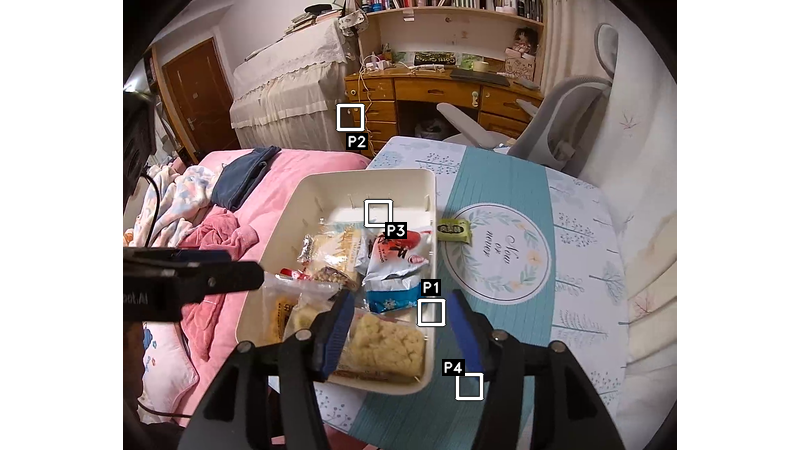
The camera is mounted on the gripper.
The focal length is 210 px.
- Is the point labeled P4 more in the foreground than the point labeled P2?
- Yes.
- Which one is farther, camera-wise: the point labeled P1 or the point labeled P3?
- The point labeled P3.
